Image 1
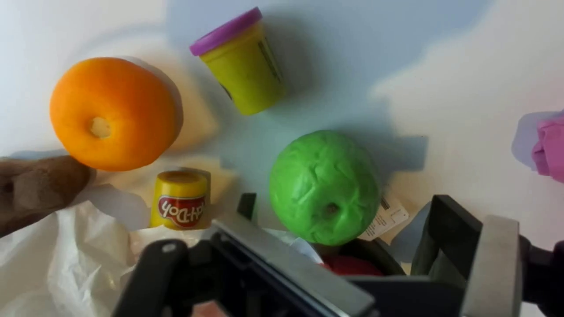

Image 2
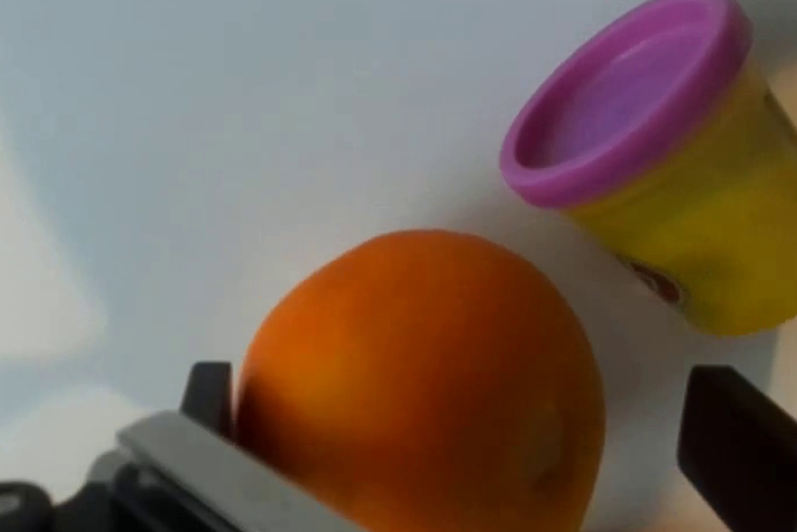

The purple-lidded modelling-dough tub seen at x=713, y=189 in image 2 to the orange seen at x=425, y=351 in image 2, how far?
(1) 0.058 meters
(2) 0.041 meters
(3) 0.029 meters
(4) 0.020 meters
(1) 0.058 meters
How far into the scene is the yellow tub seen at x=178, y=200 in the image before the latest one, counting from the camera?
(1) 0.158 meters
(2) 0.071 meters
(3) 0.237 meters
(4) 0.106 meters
(3) 0.237 meters
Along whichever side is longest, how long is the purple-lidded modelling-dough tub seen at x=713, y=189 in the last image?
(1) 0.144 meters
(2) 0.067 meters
(2) 0.067 meters
